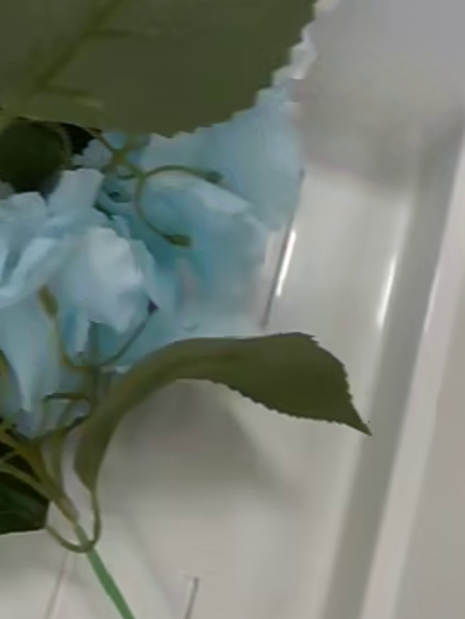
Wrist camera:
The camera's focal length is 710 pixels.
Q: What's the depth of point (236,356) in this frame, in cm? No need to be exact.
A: Point (236,356) sits about 20 centimeters away.
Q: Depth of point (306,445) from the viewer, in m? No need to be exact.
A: 0.29 meters, roughly.
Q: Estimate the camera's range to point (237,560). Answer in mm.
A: About 268 millimeters from the camera.
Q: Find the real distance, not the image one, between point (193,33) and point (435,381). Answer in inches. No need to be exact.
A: Best guess: 6 inches.
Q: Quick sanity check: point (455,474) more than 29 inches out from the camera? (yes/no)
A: no
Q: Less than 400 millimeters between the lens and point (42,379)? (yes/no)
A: yes
